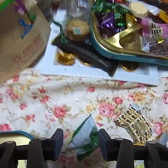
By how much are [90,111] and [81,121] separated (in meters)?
0.025

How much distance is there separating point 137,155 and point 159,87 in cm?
22.4

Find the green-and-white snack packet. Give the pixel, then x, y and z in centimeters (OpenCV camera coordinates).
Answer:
(85, 141), at (0.3, 8.3, 20.5)

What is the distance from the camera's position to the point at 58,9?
0.347 metres

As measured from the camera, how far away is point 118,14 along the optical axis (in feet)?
0.825

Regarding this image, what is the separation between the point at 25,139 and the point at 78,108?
0.354 feet

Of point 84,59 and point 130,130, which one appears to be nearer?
point 130,130

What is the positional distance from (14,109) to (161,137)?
27.1cm

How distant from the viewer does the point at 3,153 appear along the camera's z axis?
0.257ft

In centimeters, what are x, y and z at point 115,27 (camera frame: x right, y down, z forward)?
(5.6, -10.2, 24.9)

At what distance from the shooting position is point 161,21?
283 millimetres

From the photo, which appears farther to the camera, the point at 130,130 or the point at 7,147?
the point at 130,130

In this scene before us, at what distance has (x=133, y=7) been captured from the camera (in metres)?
0.270

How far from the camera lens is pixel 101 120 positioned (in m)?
0.254

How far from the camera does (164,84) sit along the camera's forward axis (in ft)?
0.900

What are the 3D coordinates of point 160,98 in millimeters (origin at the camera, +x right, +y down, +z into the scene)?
(155, 26, 274)

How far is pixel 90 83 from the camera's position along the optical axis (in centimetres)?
25.9

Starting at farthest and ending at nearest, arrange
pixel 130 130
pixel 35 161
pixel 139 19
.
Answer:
pixel 139 19
pixel 130 130
pixel 35 161
